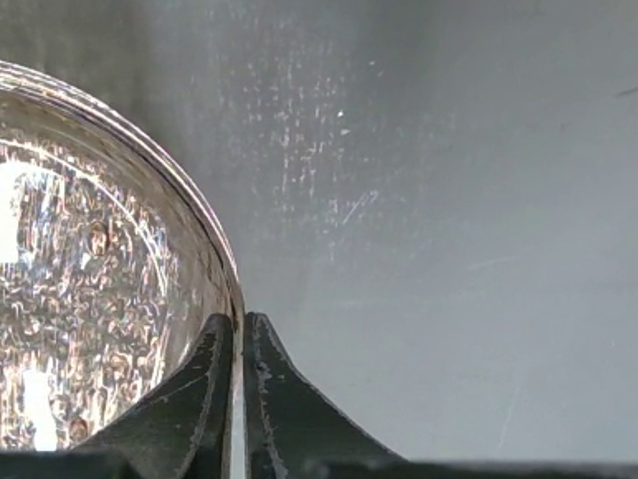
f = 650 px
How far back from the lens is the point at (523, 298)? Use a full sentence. From the viewpoint of this photo, the point at (523, 298) is 0.217 meters away.
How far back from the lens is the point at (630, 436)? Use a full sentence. From the viewpoint of this photo, the point at (630, 436) is 0.265 meters away.
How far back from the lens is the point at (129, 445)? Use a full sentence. From the viewpoint of this photo, the point at (129, 445) is 0.075 meters away.
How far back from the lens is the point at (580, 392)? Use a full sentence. From the viewpoint of this photo, the point at (580, 392) is 0.246 meters away.
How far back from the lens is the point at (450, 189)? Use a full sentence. From the viewpoint of this photo, the point at (450, 189) is 0.191 meters away.
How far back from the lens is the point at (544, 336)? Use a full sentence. From the viewpoint of this photo, the point at (544, 336) is 0.228 meters away.
